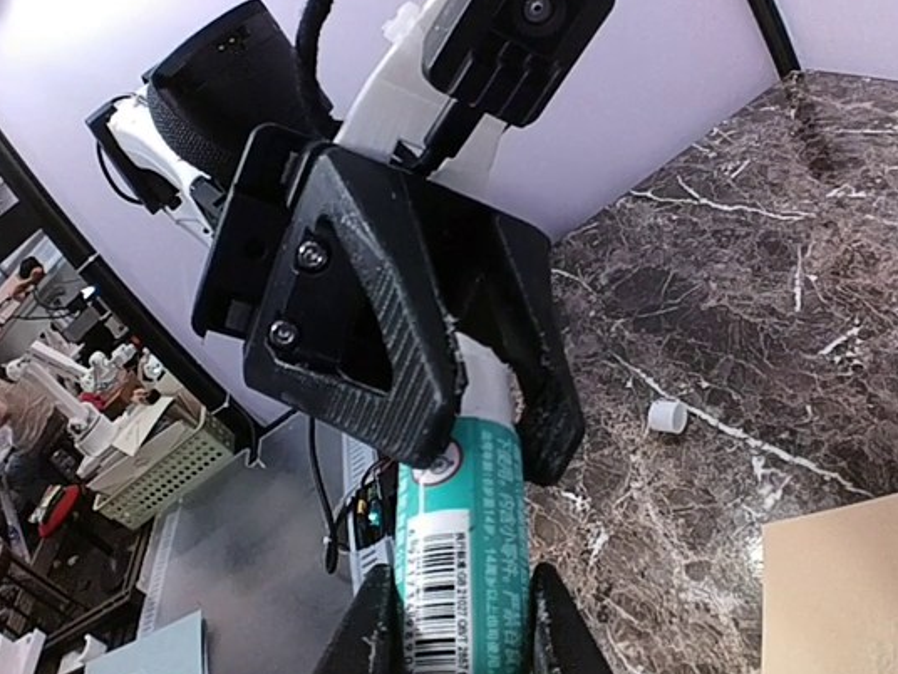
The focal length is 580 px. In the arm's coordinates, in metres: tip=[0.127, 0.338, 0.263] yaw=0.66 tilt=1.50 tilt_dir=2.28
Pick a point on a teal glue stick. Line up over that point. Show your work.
Teal glue stick: at (463, 522)
Going straight down, the gripper lands at: (462, 588)
Error right in the picture ≈ 0.008 m
Error up in the picture ≈ 0.002 m
Picture right, in the arm's axes = (cos(yaw), sin(yaw)) = (cos(0.66), sin(0.66)) = (0.790, 0.613)
Picture up, in the arm's axes = (-sin(yaw), cos(yaw)) = (-0.613, 0.790)
Move = error right × picture right + error up × picture up = 0.008 × (0.790, 0.613) + 0.002 × (-0.613, 0.790) = (0.005, 0.006) m
Target = tip + move = (0.127, 0.338) + (0.005, 0.006) = (0.132, 0.344) m
Length of the move = √(0.005² + 0.006²) = 0.008 m
Lined up before the move (within 0.02 m)? 0.008 < 0.02, so yes
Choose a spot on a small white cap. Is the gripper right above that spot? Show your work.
Small white cap: at (667, 416)
Going straight down, the gripper lands at: (462, 588)
Error right in the picture ≈ 0.031 m
Error up in the picture ≈ 0.248 m
Picture right, in the arm's axes = (cos(yaw), sin(yaw)) = (cos(0.66), sin(0.66)) = (0.790, 0.613)
Picture up, in the arm's axes = (-sin(yaw), cos(yaw)) = (-0.613, 0.790)
Move = error right × picture right + error up × picture up = 0.031 × (0.790, 0.613) + 0.248 × (-0.613, 0.790) = (-0.128, 0.215) m
Target = tip + move = (0.127, 0.338) + (-0.128, 0.215) = (-0.001, 0.553) m
Length of the move = √((-0.128)² + 0.215²) = 0.250 m
Lined up (within 0.02 m)? 0.250 ≥ 0.02, so no
